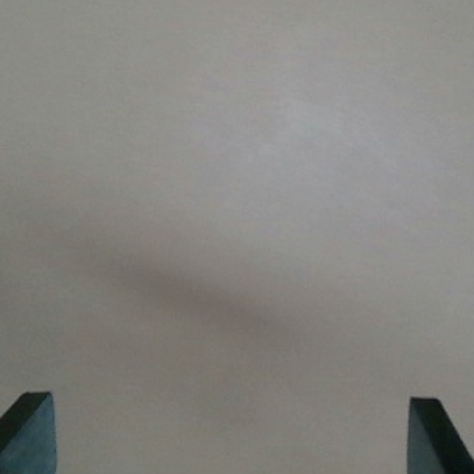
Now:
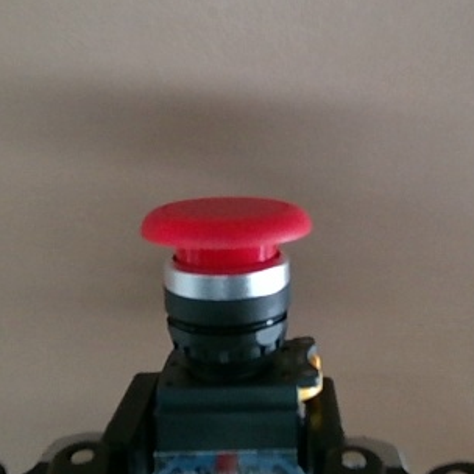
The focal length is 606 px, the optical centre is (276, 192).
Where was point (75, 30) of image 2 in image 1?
[300, 163]
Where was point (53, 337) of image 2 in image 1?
[216, 350]
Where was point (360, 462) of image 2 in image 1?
on the gripper
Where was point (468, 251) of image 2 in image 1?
out of view
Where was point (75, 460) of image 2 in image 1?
on the gripper
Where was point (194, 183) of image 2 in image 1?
[339, 274]
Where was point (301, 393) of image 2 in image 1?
moved
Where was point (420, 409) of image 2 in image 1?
out of view
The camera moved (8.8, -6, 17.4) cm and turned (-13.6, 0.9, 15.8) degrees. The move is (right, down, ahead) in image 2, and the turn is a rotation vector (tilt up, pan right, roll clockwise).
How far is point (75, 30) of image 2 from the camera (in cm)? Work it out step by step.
Match in image 1: (300, 163)
Lens distortion: small
Corrected for the turn = (300, 163) rotated by (13.6, -0.9, -15.8) degrees = (262, 12)
Disparity in x = 262 − 75 = 187 px
Pixels from centre = 262 − 276 = -14 px
Depth = (focal length × move right − pixels from centre × move ahead) / disparity = (606 × 8.8 − (-14) × 17.4) / 187 = (5332.8 − (-243.6)) / 187 = 5576.4 / 187 = 29.8 cm
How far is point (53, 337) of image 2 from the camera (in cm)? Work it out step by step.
Match in image 1: (216, 350)
Lens distortion: small
Corrected for the turn = (216, 350) rotated by (13.6, -0.9, -15.8) degrees = (233, 216)
Disparity in x = 233 − 53 = 180 px
Pixels from centre = 233 − 276 = -43 px
Depth = (focal length × move right − pixels from centre × move ahead) / disparity = (606 × 8.8 − (-43) × 17.4) / 180 = (5332.8 − (-748.2)) / 180 = 6081 / 180 = 33.8 cm
